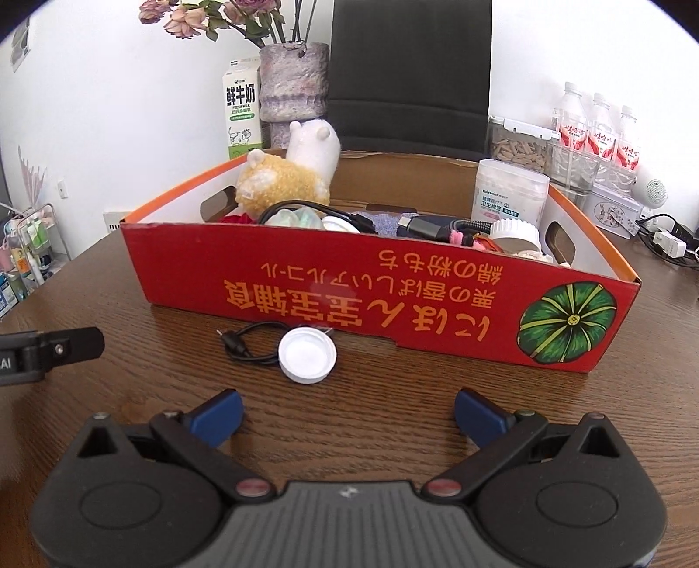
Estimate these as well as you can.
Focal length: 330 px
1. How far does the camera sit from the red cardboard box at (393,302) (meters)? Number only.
0.165
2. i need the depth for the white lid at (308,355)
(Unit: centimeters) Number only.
16.6
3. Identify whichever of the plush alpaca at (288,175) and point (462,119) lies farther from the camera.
point (462,119)
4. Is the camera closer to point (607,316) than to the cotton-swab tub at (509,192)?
yes
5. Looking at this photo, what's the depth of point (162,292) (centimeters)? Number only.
20.6
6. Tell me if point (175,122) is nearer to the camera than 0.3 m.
no
